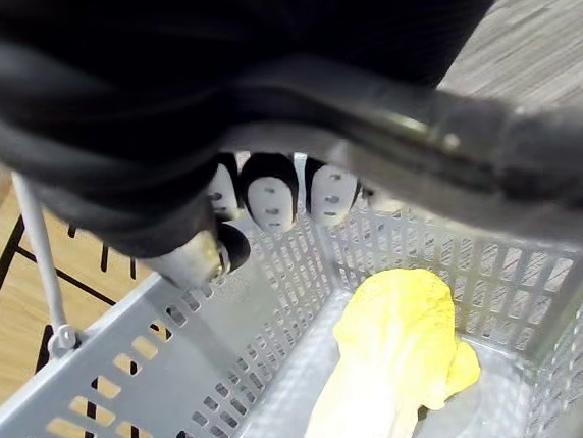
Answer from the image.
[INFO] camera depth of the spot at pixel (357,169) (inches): 3
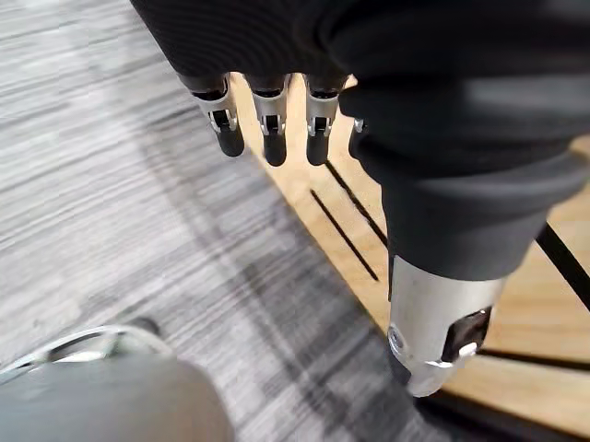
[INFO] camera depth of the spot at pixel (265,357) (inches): 23
